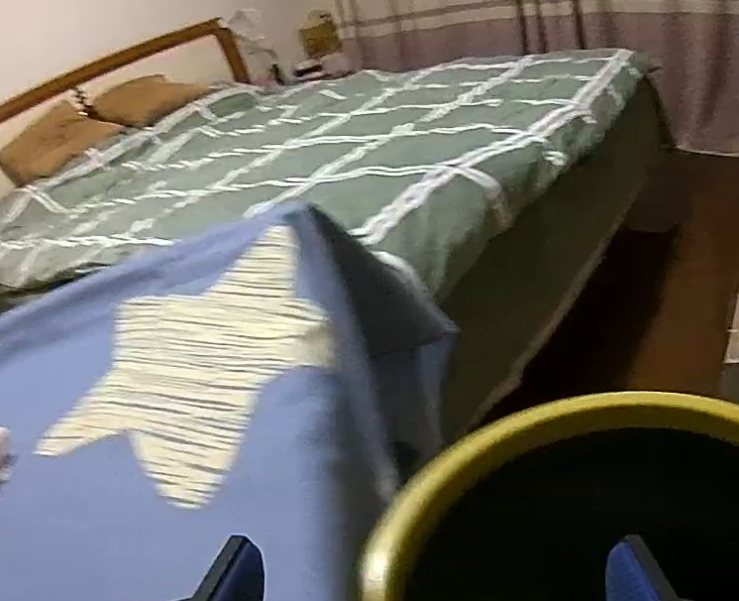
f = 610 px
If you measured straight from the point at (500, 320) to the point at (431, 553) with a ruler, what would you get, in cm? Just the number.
79.0
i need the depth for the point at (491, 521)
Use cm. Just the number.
28.3
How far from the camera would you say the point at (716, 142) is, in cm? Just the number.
235.8
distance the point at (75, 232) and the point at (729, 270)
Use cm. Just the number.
192.1
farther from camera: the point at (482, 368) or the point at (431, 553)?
point at (482, 368)
